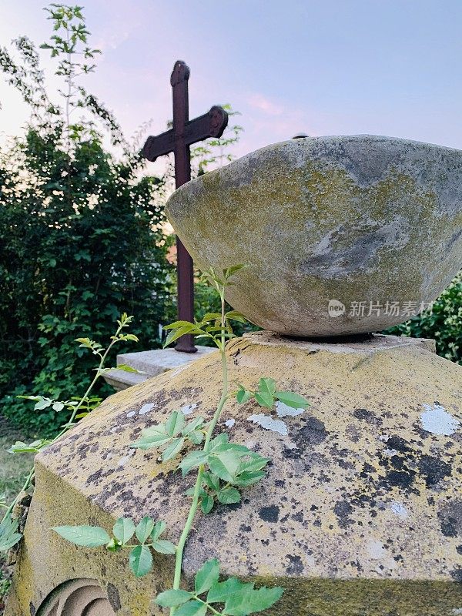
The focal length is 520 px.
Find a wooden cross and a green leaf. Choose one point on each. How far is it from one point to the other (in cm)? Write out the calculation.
Wooden cross: at (183, 175), depth ≈ 193.4 cm
Green leaf: at (83, 535), depth ≈ 45.7 cm
Difference in the image plane ≈ 68.8 cm
Depth difference = 193.4 - 45.7 = 147.7 cm
Total distance = sqrt(difference in the image plane^2 + depth difference^2) = sqrt(68.8^2 + 147.7^2) = 162.9 cm
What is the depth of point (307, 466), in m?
0.517
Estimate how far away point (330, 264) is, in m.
0.613
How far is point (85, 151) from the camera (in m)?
2.237
